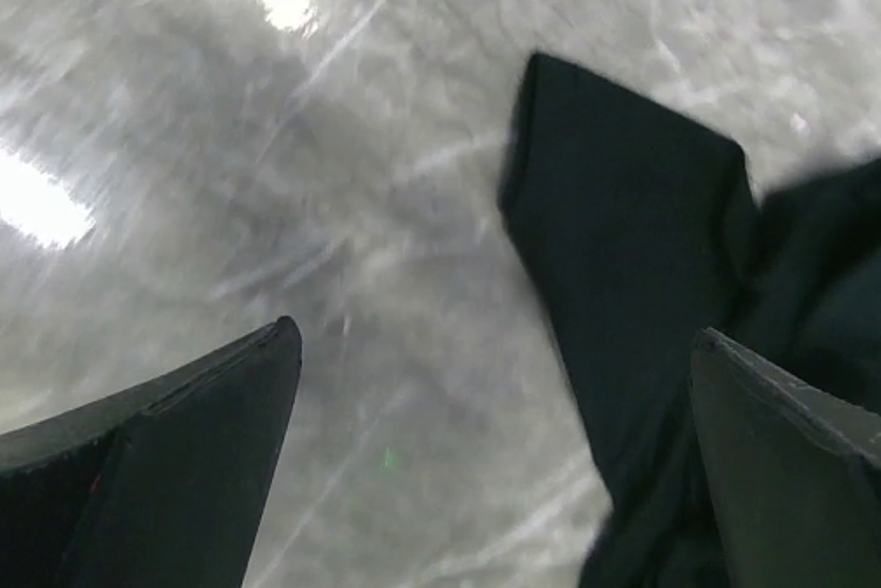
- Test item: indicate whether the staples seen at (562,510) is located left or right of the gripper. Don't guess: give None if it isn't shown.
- None
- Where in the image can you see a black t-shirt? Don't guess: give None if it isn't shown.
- (644,222)
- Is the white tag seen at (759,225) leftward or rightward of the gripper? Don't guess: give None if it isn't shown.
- None
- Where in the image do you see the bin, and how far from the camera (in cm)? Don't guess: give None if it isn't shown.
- None
